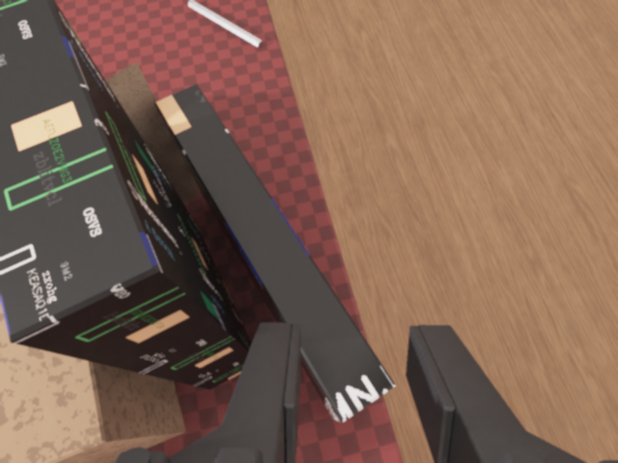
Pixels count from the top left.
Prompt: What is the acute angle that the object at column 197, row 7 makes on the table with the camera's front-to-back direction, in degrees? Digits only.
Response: 49

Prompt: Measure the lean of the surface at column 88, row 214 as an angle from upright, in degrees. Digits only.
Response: 90

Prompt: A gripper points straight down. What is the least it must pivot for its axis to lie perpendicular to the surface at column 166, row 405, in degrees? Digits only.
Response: 90

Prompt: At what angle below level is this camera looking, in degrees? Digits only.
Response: 66

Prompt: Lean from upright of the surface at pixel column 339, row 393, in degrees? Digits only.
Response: 90

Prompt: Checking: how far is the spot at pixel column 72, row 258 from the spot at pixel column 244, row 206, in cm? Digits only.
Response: 8

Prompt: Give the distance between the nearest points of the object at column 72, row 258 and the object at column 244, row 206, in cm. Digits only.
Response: 1

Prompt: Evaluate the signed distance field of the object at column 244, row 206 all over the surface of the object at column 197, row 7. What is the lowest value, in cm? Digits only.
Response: 10

